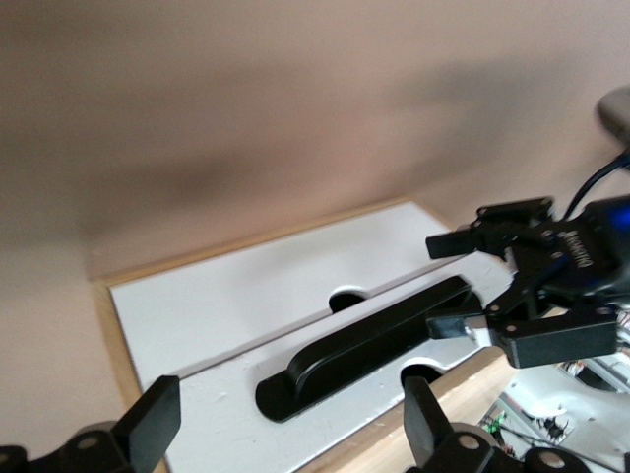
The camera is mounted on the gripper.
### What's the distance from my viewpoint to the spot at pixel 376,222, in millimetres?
About 424 millimetres.

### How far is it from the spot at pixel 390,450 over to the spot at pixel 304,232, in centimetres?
About 21.9 centimetres.

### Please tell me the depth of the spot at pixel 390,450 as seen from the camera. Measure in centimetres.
About 24.3 centimetres.

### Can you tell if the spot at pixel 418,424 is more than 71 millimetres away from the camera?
Yes.

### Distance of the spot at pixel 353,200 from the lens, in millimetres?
About 425 millimetres.

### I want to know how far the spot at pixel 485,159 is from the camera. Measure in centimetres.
About 54.1 centimetres.

